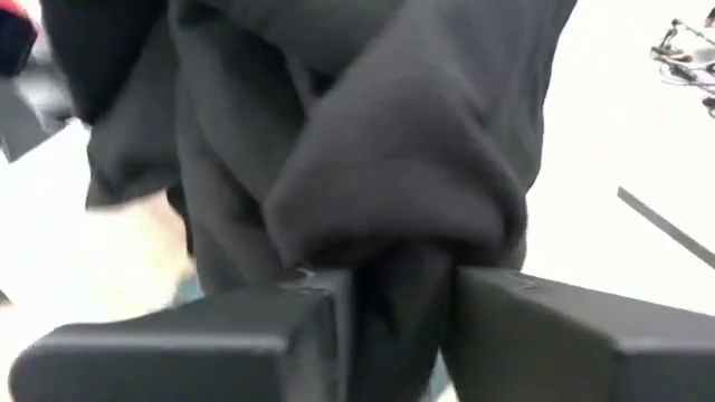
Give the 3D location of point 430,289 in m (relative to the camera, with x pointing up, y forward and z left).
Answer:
(-0.021, 0.087, -0.017)

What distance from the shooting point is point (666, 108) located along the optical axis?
2.08 m

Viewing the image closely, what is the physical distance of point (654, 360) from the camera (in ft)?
0.12

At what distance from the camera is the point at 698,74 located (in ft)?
7.68

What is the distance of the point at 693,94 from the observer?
2.20 meters

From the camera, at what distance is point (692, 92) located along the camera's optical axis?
2.21 m

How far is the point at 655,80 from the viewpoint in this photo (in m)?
2.27

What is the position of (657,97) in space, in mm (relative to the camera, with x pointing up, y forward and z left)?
(633, 2155, -1787)

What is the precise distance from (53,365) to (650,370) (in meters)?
0.06

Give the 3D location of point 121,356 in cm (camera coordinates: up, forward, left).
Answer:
(-1.5, 3.5, 2.3)

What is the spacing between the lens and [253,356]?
0.115 ft

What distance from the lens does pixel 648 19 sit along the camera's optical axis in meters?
2.82

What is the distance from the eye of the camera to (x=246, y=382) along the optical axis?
0.04 m
